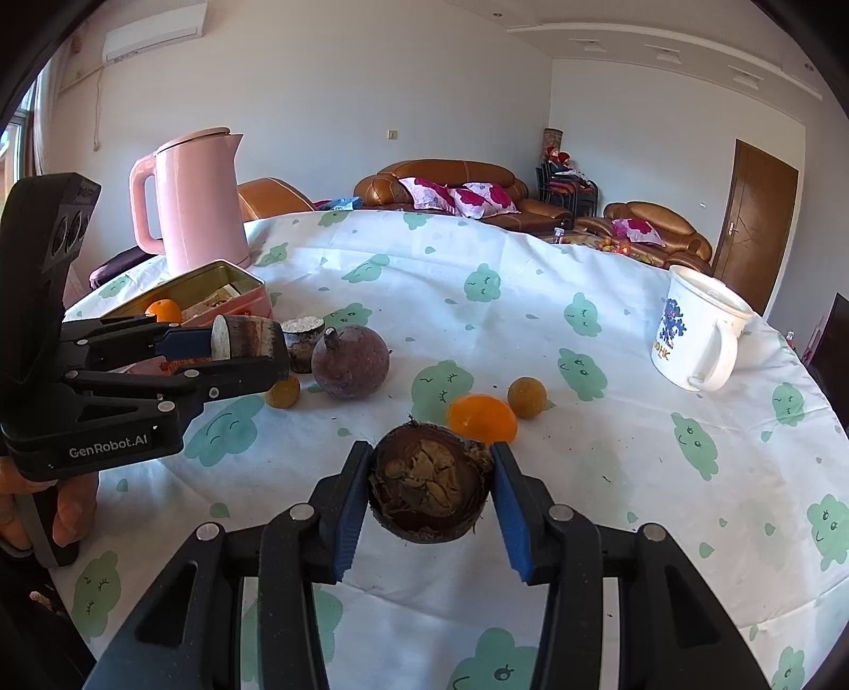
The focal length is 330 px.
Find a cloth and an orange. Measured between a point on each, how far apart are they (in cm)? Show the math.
Cloth: at (473, 305), depth ≈ 33.1 cm
Orange: at (476, 415), depth ≈ 17.3 cm
Offset across the image ≈ 9.1 cm
Depth offset = 33.1 - 17.3 = 15.8 cm
Straight-line distance = sqrt(offset across the image^2 + depth offset^2) = sqrt(9.1^2 + 15.8^2) = 18.2 cm
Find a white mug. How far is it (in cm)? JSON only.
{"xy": [694, 351], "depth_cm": 21.7}
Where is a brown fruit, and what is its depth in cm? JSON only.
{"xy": [429, 477], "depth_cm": 9.5}
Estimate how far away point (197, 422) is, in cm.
18.4
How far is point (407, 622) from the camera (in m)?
0.11
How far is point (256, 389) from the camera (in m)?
0.14
